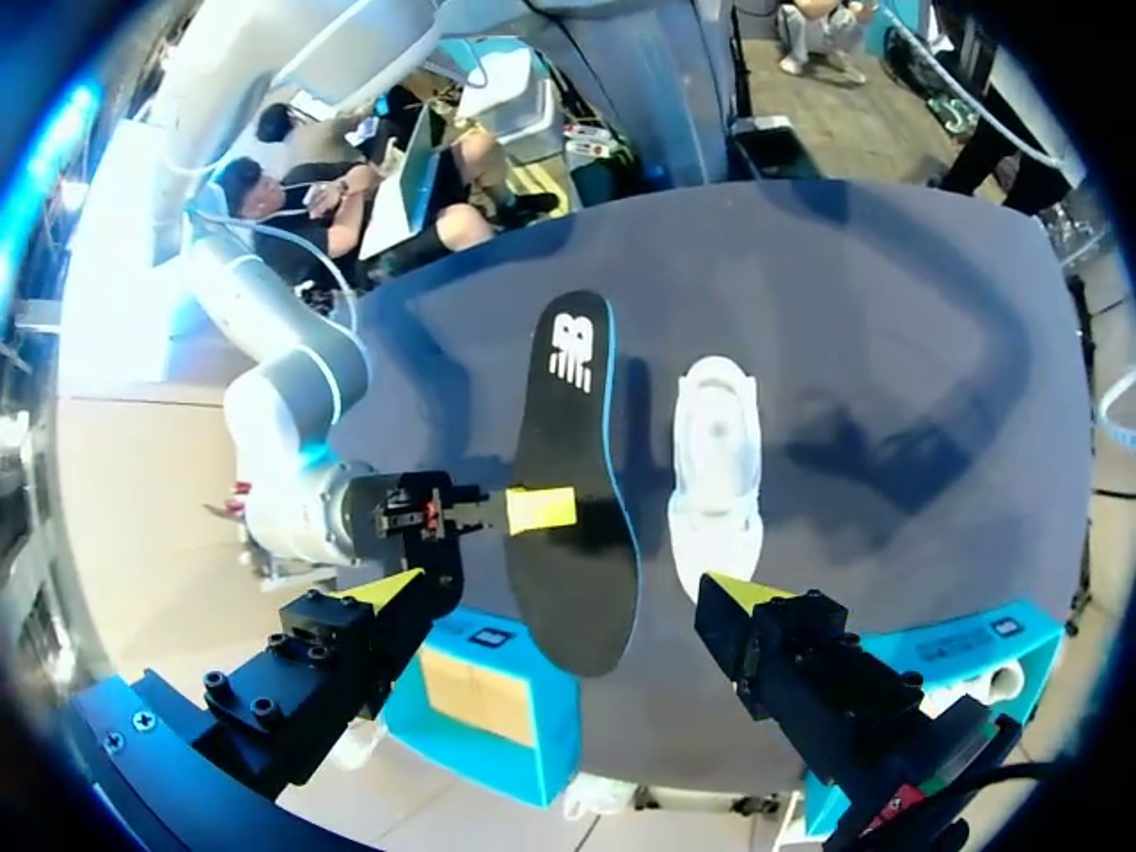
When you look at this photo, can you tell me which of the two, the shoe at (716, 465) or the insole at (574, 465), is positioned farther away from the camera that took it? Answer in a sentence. My answer is the shoe.
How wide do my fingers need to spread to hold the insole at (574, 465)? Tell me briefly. roughly 6.4 cm
